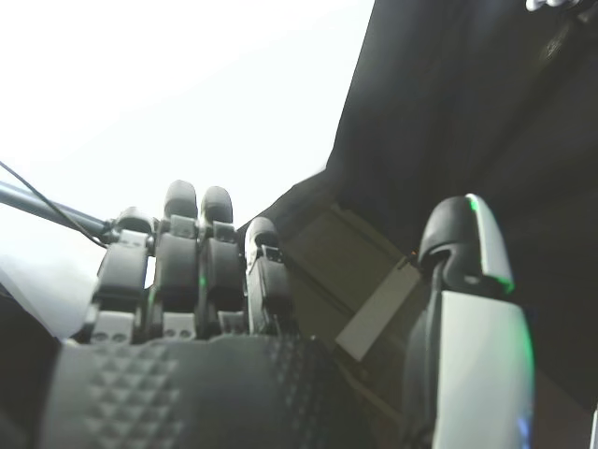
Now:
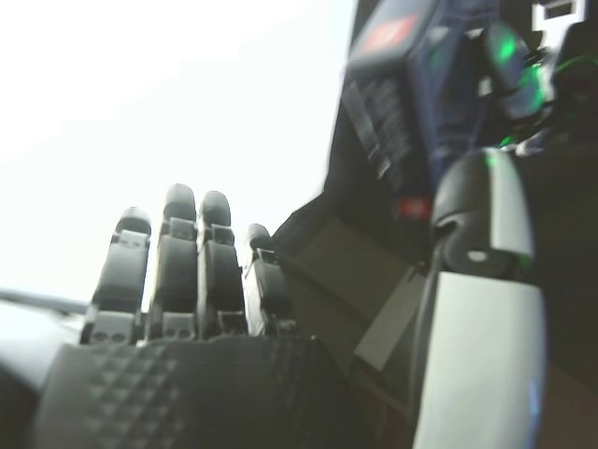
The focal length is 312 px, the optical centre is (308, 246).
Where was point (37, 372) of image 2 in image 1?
[30, 293]
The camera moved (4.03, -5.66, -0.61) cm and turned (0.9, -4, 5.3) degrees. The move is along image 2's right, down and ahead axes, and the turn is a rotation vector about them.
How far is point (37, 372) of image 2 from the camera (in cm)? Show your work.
Match in image 1: (30, 293)
Lens distortion: too large to triangulate
Depth ≈ 30.2 cm
